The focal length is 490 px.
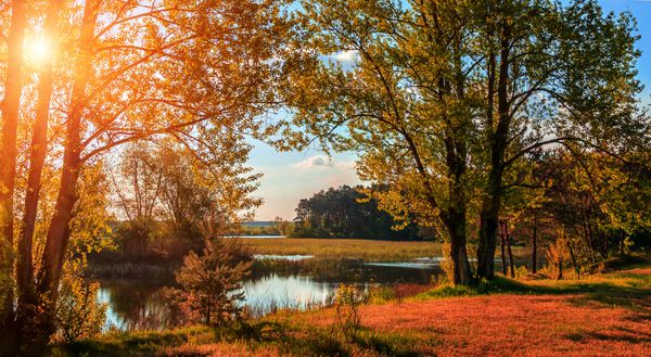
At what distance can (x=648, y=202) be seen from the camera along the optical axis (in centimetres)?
1992

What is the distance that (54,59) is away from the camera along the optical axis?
11.7m

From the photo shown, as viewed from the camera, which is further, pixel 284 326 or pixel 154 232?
pixel 154 232

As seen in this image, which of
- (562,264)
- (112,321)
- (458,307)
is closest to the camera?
(458,307)

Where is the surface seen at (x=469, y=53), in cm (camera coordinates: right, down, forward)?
(598, -519, 2030)

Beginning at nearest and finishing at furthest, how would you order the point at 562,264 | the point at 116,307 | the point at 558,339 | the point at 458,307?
the point at 558,339 → the point at 458,307 → the point at 116,307 → the point at 562,264

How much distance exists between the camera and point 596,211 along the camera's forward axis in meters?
31.5

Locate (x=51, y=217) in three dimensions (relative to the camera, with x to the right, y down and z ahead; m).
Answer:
(-7.78, 1.11, 13.84)

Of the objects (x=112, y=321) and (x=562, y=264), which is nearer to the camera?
(x=112, y=321)

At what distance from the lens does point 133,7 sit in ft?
44.0

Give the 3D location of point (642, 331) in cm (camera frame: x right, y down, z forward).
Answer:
(752, 362, 1155)

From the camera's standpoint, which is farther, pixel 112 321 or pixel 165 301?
pixel 165 301

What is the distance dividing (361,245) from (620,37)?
2337 inches

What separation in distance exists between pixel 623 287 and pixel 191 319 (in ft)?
57.5

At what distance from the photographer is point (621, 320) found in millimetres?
12984

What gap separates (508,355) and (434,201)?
39.1 feet

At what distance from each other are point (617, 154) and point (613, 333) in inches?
497

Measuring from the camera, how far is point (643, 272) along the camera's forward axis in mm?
25141

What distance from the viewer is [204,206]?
42719 mm

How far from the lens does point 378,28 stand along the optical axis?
2162 cm

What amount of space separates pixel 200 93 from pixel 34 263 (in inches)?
246

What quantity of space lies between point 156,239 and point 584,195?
33079 millimetres

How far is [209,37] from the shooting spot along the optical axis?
42.8 feet
